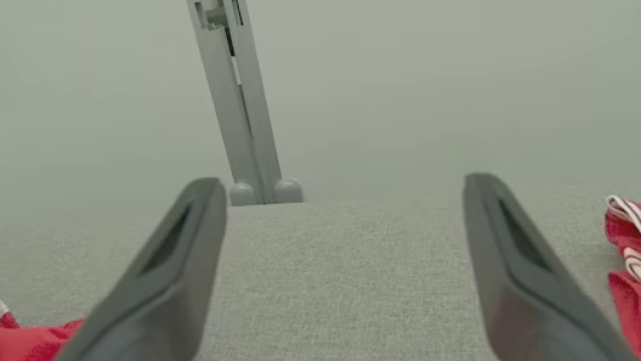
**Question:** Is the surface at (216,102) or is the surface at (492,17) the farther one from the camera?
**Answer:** surface at (216,102)

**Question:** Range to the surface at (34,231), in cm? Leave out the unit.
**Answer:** 56.0

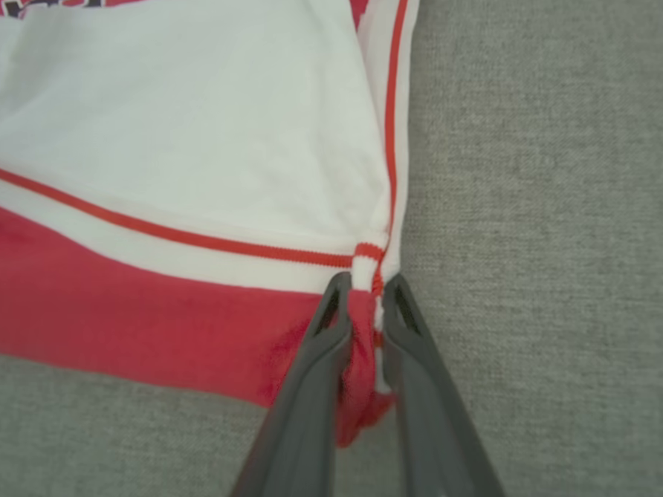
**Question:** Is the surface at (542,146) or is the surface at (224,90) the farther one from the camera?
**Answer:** surface at (224,90)

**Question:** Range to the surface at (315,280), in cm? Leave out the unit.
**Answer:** 10.3

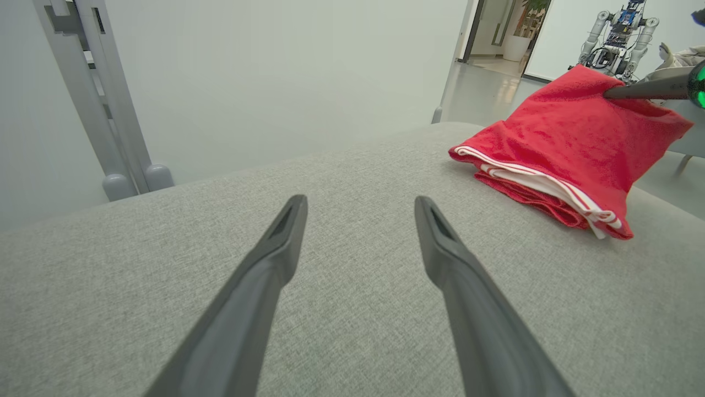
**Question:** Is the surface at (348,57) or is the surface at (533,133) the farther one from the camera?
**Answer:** surface at (348,57)

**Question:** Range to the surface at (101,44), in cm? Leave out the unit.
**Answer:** 38.9

